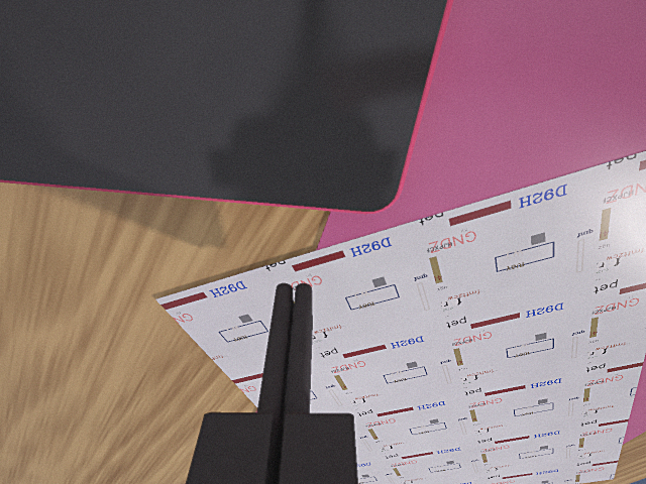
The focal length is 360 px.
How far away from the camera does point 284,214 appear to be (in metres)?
0.137

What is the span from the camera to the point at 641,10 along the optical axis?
0.319 ft

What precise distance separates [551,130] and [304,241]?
9.2 centimetres

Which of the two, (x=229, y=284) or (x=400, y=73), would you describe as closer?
(x=400, y=73)

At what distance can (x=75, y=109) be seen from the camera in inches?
4.08

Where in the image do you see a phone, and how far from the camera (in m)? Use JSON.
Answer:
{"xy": [218, 97], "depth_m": 0.102}

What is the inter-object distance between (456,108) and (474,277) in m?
0.075

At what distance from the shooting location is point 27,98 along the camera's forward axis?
102mm

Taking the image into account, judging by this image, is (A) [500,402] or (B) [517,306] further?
(A) [500,402]

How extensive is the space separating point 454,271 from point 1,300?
0.201 m

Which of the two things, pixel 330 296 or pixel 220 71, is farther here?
pixel 330 296

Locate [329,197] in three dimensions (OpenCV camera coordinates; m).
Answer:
(0.002, -0.015, 0.122)

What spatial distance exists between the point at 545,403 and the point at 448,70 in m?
0.208

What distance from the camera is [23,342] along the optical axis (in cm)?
18.2

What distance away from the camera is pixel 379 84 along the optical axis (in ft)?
0.329

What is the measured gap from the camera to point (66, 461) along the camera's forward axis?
0.264m

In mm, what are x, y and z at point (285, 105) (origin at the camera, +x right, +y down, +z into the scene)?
(-11, -39, 103)

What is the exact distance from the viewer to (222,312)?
167 millimetres
